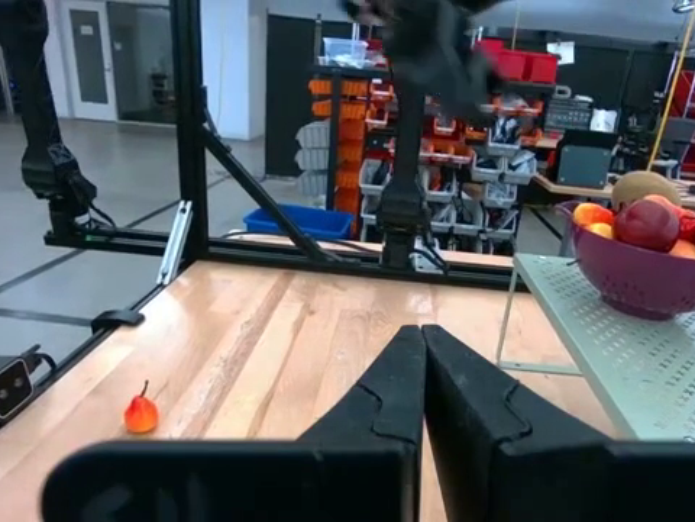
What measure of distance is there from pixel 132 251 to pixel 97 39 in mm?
5398

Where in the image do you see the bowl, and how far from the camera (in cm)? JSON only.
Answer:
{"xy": [660, 276], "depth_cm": 34.8}

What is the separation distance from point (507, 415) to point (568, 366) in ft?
2.020

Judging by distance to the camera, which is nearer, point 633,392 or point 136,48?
point 633,392

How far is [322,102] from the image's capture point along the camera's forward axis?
304.3cm

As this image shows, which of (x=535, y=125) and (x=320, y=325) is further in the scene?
(x=535, y=125)

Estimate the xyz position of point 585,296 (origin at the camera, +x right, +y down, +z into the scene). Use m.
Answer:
(0.229, 0.034, 0.435)

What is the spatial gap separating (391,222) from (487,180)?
183.9cm

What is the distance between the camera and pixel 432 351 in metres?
0.088

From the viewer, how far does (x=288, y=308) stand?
718 millimetres

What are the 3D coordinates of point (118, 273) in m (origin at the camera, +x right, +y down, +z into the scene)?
(-1.425, 0.077, 2.989)

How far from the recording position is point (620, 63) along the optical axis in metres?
4.652

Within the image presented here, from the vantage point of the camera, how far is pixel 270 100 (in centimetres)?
497.5

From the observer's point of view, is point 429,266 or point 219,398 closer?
point 219,398

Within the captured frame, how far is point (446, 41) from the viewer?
1.082 ft

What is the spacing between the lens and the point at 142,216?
137.88 inches

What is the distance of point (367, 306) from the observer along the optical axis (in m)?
0.738

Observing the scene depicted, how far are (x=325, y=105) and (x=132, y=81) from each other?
10.992ft
